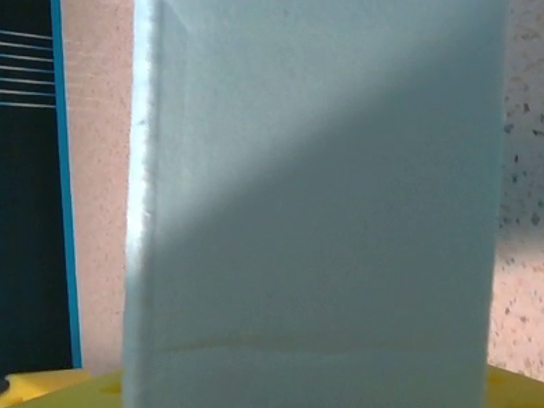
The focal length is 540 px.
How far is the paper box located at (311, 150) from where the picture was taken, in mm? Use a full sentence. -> From the lens, the paper box located at (311, 150) is about 57 mm away.
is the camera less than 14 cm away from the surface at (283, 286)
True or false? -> True
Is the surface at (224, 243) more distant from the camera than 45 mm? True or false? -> True
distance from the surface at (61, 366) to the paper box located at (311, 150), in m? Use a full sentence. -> A string stretched from the surface at (61, 366) to the paper box located at (311, 150) would measure 0.79 m.
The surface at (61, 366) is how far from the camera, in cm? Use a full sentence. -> The depth of the surface at (61, 366) is 76 cm.
